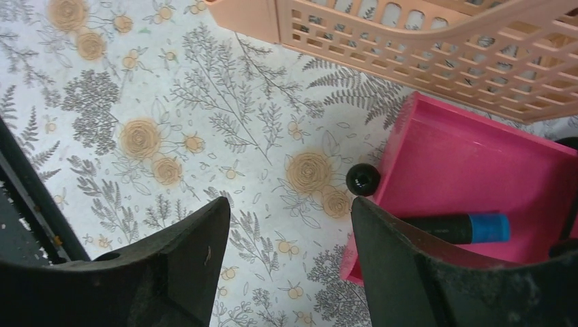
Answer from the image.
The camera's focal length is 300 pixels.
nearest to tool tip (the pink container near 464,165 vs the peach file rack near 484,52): peach file rack
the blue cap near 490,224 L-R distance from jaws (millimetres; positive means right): 177
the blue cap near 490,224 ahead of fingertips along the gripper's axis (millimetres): 45
